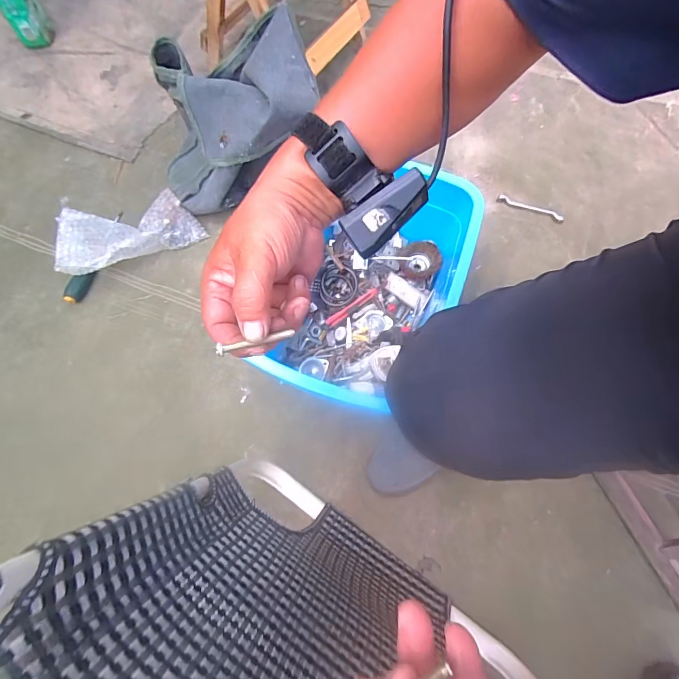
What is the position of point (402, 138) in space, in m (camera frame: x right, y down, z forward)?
(0.048, -0.151, 0.296)

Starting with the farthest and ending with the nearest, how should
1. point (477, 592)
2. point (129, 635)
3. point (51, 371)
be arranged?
1. point (51, 371)
2. point (477, 592)
3. point (129, 635)

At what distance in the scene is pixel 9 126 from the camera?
942 millimetres

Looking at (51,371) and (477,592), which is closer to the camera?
(477,592)

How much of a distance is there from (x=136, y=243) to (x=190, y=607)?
0.662 m

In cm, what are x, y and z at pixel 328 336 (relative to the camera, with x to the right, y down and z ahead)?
(-2.0, -0.6, 71.3)

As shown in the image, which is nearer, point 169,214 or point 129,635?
point 129,635

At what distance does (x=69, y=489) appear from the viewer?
2.132ft

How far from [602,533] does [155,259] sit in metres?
0.937

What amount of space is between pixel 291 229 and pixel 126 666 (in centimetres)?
28.7

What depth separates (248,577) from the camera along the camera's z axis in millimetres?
377

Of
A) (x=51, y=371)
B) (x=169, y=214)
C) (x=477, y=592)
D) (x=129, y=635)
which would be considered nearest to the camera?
(x=129, y=635)

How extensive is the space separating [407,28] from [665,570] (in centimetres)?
77.8

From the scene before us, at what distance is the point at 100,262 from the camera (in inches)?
29.05

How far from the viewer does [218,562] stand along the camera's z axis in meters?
0.367

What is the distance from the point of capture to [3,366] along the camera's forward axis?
0.723 meters

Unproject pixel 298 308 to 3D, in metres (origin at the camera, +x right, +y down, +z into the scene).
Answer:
(-0.029, -0.022, 0.284)

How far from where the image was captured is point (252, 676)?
28.8cm

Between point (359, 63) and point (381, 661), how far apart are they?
0.516m

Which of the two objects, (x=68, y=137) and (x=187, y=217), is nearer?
(x=187, y=217)

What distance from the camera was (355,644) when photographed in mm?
384

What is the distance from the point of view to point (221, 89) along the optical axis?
633 mm

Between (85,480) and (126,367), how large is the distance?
19.7 centimetres
